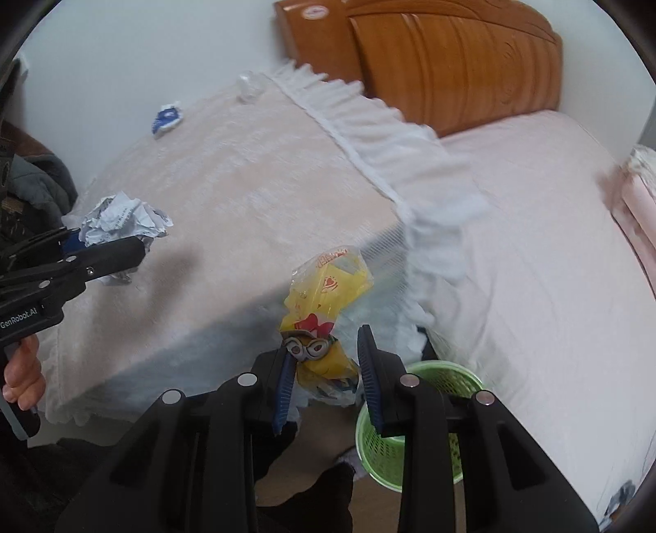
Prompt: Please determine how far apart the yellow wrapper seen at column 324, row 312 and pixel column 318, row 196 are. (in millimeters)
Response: about 164 mm

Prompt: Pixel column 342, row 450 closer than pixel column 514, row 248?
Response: no

